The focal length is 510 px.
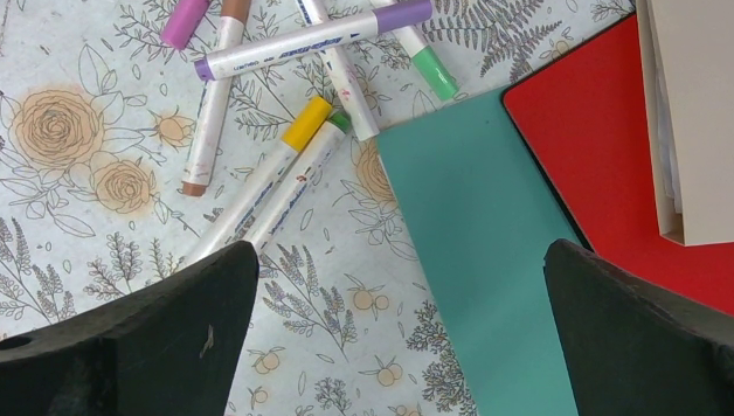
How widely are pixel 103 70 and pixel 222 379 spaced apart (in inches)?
7.87

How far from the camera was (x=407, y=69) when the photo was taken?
28.1cm

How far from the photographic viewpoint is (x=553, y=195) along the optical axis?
0.952 feet

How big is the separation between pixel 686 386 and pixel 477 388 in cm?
23.7

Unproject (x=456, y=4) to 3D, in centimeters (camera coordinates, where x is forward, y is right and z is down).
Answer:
(28.1, 5.1, -11.7)

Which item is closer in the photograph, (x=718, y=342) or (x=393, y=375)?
(x=718, y=342)

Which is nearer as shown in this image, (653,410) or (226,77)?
(653,410)

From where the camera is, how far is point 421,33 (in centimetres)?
27.2

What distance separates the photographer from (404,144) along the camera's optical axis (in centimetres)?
28.1

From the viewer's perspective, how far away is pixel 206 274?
4.56 inches

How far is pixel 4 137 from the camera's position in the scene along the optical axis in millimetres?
258

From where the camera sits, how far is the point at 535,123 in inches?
11.08

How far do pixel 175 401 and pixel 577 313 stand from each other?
90 millimetres

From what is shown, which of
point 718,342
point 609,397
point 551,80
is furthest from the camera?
point 551,80

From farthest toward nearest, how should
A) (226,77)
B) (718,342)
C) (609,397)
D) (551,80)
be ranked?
(551,80) → (226,77) → (609,397) → (718,342)

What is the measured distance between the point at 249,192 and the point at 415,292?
4.27 inches

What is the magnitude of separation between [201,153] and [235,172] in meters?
0.021

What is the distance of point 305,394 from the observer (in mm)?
289

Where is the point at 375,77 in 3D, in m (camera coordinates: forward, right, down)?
(0.279, 0.005, -0.073)

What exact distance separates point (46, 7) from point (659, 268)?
356 millimetres

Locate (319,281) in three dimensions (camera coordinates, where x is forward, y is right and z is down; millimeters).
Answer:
(284, -26, 40)

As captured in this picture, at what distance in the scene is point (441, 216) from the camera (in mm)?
286

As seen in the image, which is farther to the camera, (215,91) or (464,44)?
(464,44)
